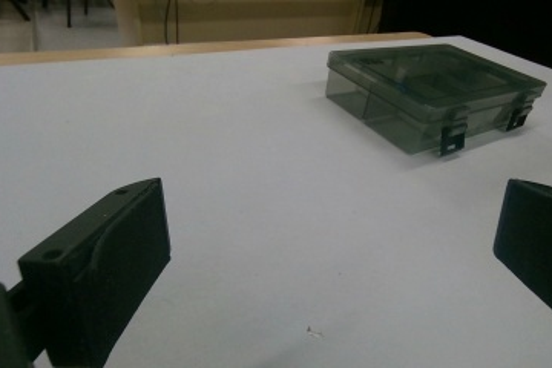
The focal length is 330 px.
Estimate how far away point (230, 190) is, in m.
0.225
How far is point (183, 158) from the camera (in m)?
0.245
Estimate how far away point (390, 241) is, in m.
0.206
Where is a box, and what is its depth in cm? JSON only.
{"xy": [433, 95], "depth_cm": 28.7}
